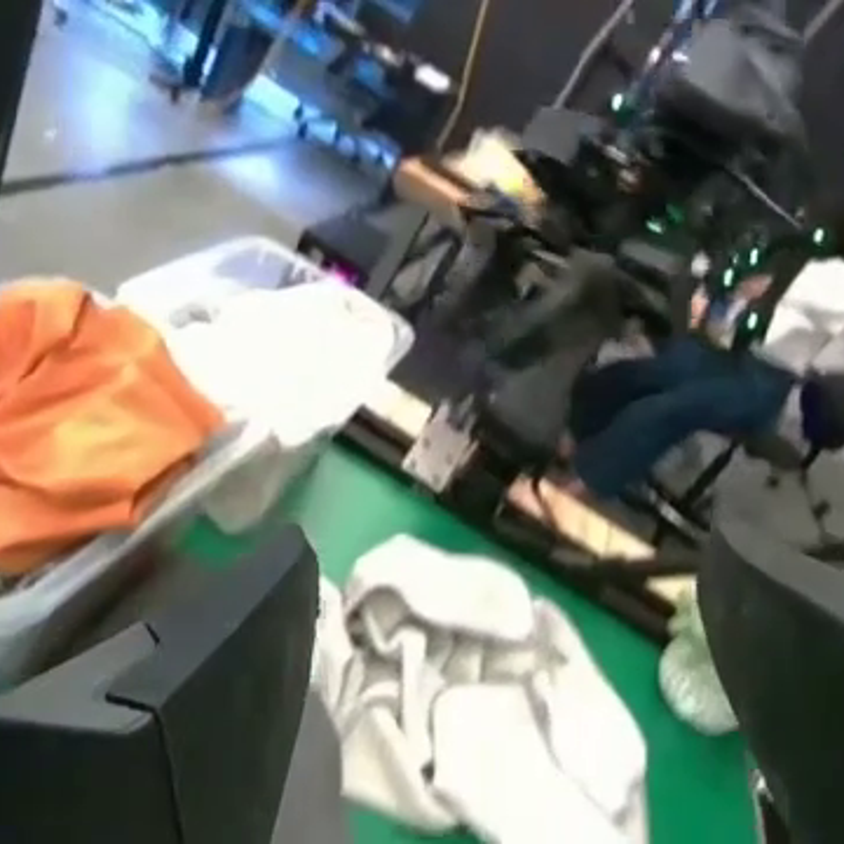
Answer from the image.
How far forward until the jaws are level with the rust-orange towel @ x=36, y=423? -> 290 millimeters.
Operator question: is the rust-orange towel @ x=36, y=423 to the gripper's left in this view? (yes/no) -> Yes.
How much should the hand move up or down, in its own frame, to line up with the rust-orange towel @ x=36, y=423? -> Down 82 millimeters.
